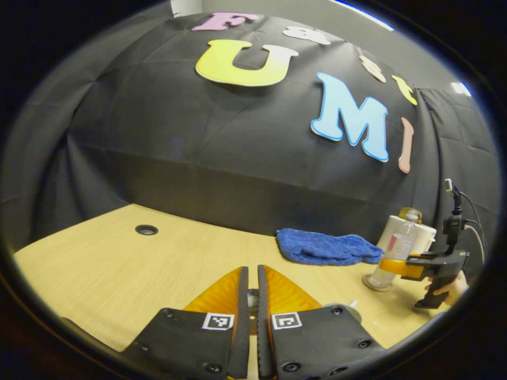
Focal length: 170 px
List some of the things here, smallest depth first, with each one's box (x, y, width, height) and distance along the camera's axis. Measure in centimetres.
1. blue towel: [277, 229, 106, 36], 37.3 cm
2. blue letter M: [311, 72, 78, 90], 43.9 cm

